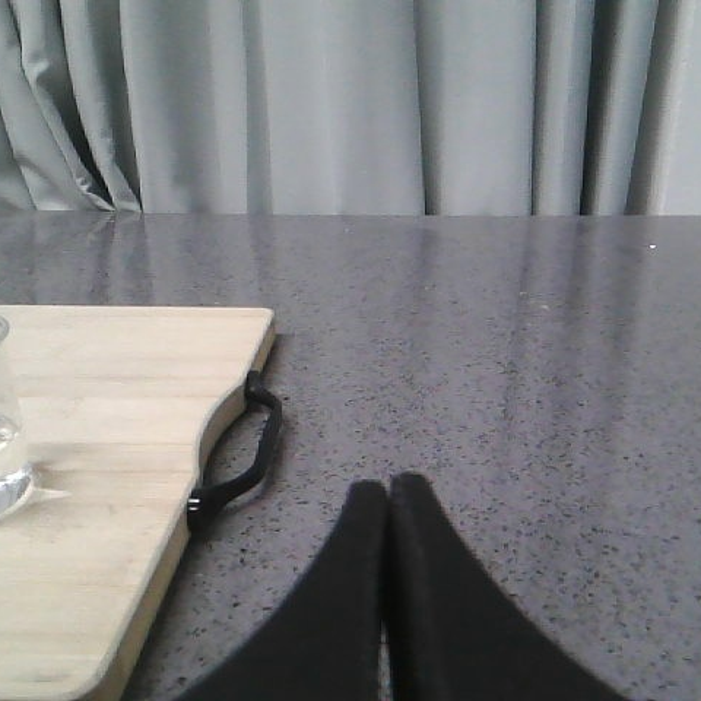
[request] By how much should the gripper move forward to bring its tips level with the wooden board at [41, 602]?
[reply] 7.3 centimetres
[request] How far does the wooden board sit to either side of the jaws?
[reply] 10.3 centimetres to the left
